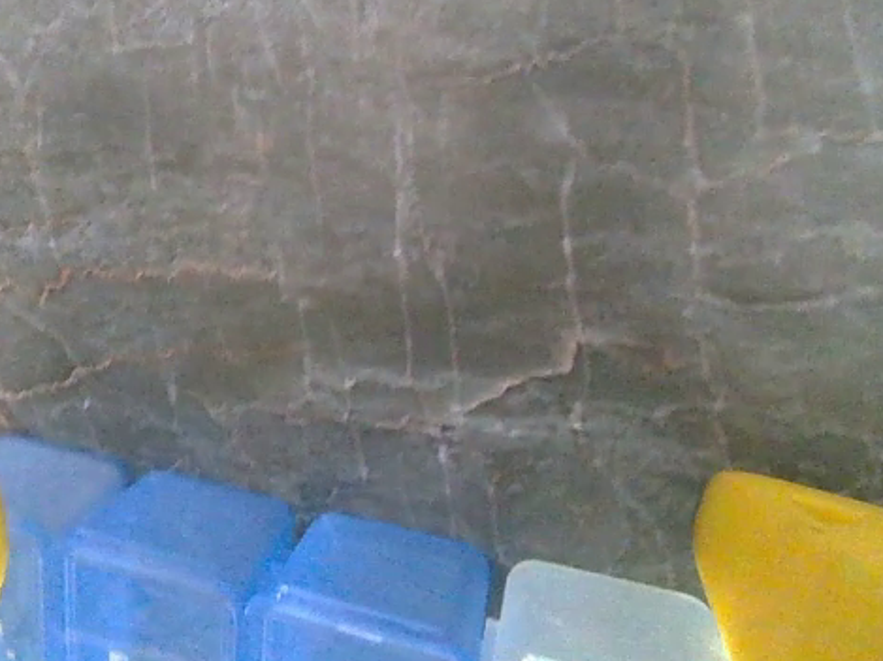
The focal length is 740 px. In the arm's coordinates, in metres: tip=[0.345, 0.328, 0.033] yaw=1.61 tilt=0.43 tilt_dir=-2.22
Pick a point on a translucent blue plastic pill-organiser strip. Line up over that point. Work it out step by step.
Translucent blue plastic pill-organiser strip: pixel (162, 580)
Going straight down, the gripper lands at: (381, 464)
Gap right in the picture ≈ -0.021 m
Gap up in the picture ≈ -0.008 m
Picture right, in the arm's axes = (cos(yaw), sin(yaw)) = (cos(1.61), sin(1.61)) = (-0.039, 0.999)
Picture up, in the arm's axes = (-sin(yaw), cos(yaw)) = (-0.999, -0.039)
Move = gap right · picture right + gap up · picture up = -0.021 · (-0.039, 0.999) + (-0.008) · (-0.999, -0.039) = (0.009, -0.021) m
New position = tip + move = (0.345, 0.328) + (0.009, -0.021) = (0.354, 0.307) m
Distance to move = √(0.009² + (-0.021)²) = 0.023 m
Already lined up (within 0.02 m)? 0.023 ≥ 0.02, so no
